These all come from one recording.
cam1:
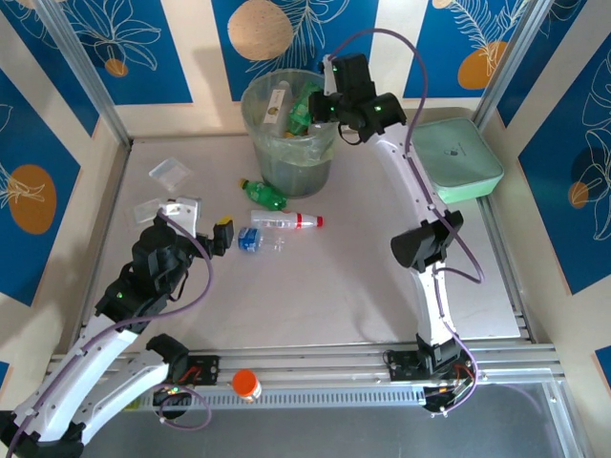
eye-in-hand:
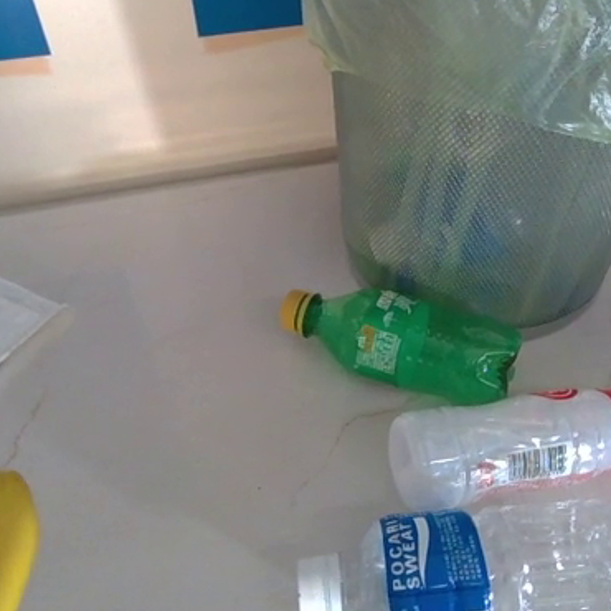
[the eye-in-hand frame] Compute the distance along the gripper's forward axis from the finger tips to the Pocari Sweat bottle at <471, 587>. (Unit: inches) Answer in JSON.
{"estimate_in": 5.1}

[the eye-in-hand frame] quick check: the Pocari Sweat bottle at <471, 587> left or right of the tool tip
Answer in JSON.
{"estimate": "right"}

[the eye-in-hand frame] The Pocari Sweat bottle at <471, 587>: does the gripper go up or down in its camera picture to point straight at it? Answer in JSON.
{"estimate": "down"}

